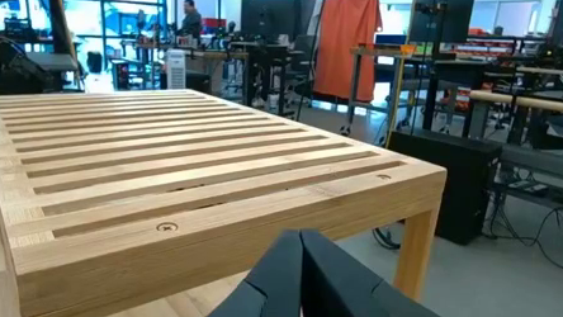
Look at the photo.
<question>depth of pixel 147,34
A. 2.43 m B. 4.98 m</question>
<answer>B.</answer>
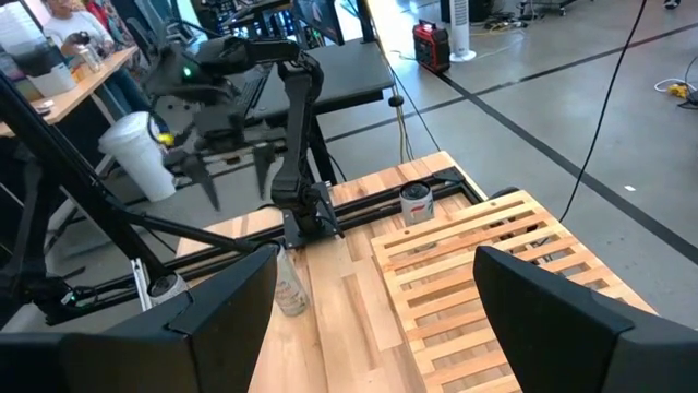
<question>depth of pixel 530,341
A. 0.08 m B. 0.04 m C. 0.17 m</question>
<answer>A.</answer>
